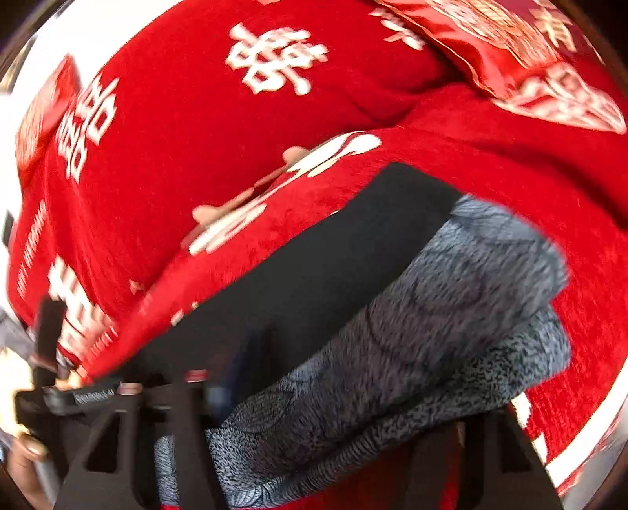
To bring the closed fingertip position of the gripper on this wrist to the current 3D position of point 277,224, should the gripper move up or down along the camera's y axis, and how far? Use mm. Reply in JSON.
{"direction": "up", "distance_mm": 85}

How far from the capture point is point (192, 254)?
15.27 inches

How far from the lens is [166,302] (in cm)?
31.3

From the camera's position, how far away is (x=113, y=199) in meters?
0.344

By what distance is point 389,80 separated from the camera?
0.327 m

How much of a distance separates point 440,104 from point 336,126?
0.678ft

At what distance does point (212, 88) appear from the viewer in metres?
0.297

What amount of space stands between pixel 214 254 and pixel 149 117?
292 millimetres

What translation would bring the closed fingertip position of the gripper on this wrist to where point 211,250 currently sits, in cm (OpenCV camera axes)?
(-14.8, -6.1, 21.5)

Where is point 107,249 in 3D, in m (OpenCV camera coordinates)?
(-0.441, -0.038, 0.388)

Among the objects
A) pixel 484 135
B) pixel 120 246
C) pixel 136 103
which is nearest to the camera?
pixel 484 135

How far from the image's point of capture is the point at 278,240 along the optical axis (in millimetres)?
245

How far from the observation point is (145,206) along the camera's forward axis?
364 millimetres

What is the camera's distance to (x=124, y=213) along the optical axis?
0.360 m

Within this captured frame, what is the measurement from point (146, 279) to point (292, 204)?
404 millimetres

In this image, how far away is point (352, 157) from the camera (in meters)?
0.305

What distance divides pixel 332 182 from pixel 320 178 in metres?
0.036

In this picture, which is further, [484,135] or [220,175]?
[220,175]

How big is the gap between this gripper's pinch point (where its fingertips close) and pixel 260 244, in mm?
155

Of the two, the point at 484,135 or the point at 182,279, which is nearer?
the point at 484,135

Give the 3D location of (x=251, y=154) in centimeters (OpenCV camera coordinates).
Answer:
(-9.8, -18.9, 36.7)

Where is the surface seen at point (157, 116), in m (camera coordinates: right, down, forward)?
(-0.266, -0.264, 0.298)

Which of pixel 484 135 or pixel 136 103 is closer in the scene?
pixel 484 135

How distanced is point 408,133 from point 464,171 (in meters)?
0.148

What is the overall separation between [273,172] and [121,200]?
0.307 meters

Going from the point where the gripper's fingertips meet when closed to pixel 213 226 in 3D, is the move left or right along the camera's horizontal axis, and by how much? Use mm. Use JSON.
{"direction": "left", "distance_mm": 174}

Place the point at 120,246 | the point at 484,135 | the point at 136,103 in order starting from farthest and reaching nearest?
the point at 120,246
the point at 136,103
the point at 484,135
